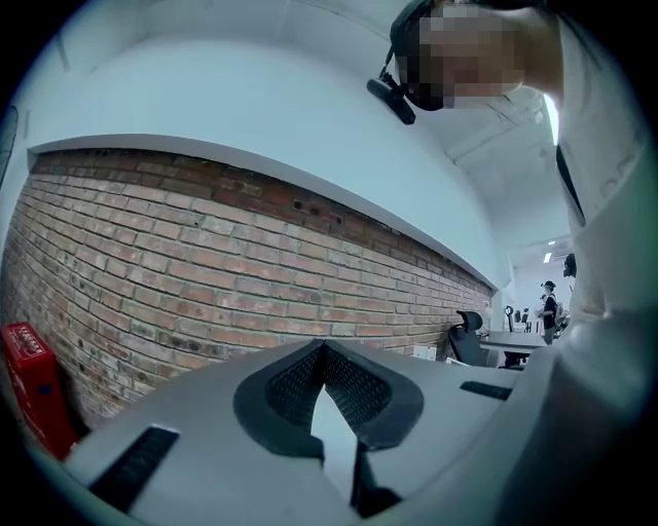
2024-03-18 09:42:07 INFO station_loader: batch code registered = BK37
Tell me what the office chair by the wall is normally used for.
It is normally used for sitting on, usually while working at a desk.
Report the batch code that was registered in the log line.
The registered batch code is BK37.
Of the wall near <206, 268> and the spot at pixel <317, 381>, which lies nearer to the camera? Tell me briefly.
The spot at pixel <317, 381> is closest.
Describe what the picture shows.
A fisheye view shows a black gripper over a pale surface in a white room with a brick wall, with a person wearing head-mounted gear leaning in at the upper right and another person in the background.
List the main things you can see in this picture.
A brick wall, a red box-like object, a dark office chair, pale tables, black gripper fingers and people, one with a blurred face, are in view.
